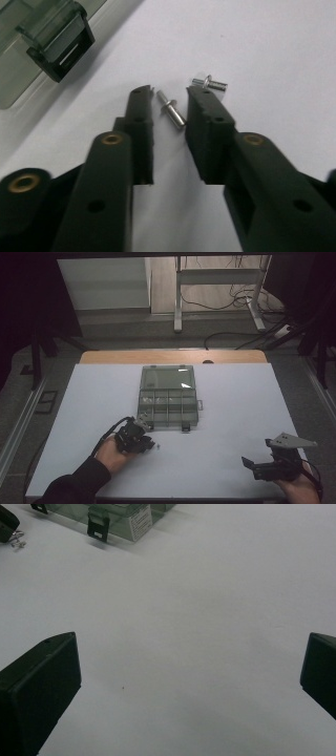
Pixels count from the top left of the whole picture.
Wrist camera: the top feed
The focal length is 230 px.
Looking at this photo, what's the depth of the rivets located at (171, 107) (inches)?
The camera is 4 inches from the rivets located at (171, 107).
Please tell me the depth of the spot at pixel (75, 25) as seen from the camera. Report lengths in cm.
8 centimeters from the camera.
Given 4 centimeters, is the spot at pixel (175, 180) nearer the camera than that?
No
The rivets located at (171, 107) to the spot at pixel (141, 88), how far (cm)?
~2 centimeters
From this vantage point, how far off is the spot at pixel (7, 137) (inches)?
Close to 4 inches.
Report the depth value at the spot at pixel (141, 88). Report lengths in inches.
4 inches, roughly.
